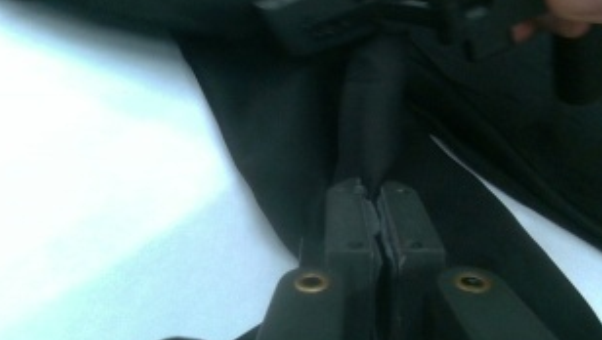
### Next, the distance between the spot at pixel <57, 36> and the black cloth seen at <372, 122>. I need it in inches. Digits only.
5.4

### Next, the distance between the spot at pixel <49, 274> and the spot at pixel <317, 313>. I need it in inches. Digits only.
4.1

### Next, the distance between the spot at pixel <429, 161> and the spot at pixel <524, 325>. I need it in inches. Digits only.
5.4

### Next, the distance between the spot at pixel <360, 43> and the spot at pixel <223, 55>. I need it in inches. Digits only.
2.5

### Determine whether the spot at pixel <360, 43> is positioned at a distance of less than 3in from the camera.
no

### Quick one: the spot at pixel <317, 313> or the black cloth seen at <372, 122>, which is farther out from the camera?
black cloth seen at <372, 122>

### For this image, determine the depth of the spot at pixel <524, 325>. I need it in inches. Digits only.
2.3

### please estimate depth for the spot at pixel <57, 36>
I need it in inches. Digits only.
7.2

